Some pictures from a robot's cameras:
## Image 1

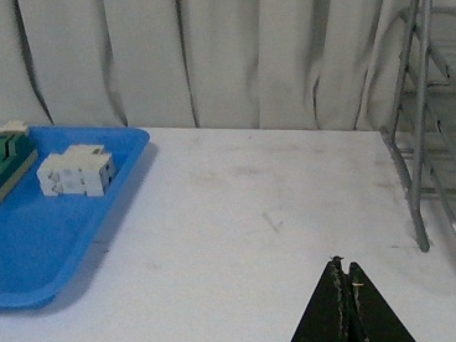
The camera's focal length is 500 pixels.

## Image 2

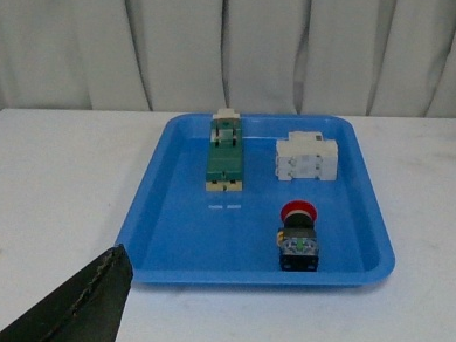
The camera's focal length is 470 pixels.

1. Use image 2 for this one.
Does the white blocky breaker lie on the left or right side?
Right.
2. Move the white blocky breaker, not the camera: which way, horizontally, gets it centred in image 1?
Right.
